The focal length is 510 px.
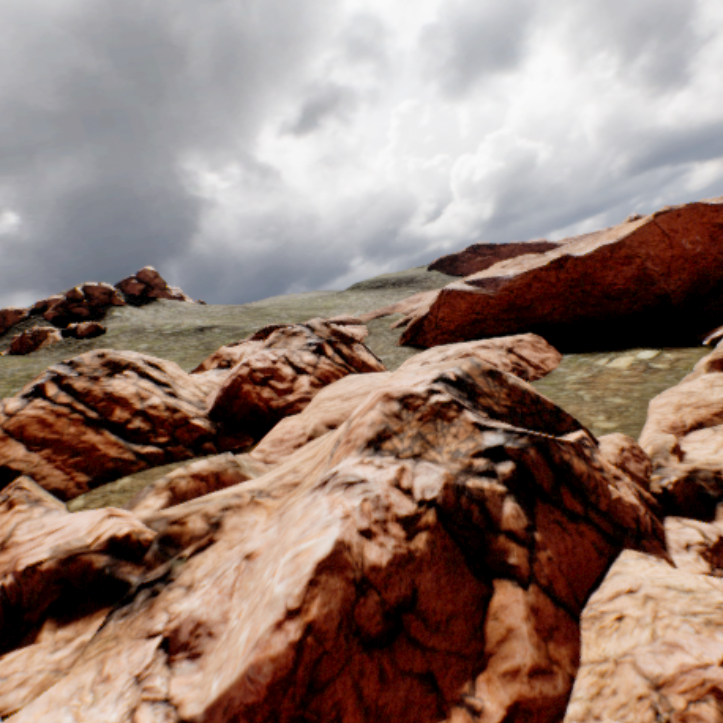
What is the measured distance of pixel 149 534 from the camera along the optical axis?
59.3 ft

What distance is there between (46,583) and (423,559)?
13.1m

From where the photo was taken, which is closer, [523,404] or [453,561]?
[453,561]

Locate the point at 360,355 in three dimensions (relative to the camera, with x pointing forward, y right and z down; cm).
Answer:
(4046, -3, -47)

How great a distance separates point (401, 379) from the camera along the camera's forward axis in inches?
768

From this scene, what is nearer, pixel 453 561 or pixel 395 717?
pixel 395 717

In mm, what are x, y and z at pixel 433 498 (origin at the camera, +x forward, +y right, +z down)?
(12636, 1788, 3363)

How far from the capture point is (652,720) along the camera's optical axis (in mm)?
9028

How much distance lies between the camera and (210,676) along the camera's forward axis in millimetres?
11650

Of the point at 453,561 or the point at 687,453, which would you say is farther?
the point at 687,453

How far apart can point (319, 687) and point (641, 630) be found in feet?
21.0

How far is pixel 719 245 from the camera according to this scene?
45637mm

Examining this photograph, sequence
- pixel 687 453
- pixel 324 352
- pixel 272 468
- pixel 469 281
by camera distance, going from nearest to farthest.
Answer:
pixel 687 453 → pixel 272 468 → pixel 324 352 → pixel 469 281

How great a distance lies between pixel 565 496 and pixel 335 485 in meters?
6.40

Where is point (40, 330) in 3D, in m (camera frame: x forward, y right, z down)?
(71.11, -44.85, -4.36)

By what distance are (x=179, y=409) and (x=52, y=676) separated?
62.2 ft

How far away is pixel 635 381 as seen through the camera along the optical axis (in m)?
31.8

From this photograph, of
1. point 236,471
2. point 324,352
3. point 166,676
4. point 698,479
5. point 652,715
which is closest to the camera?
point 652,715

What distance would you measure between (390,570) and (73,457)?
24.4 metres

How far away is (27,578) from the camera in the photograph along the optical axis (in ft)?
54.9

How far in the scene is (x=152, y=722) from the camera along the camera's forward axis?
1101 centimetres

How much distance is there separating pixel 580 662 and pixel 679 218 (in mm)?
45061

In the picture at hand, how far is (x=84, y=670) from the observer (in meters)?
14.3
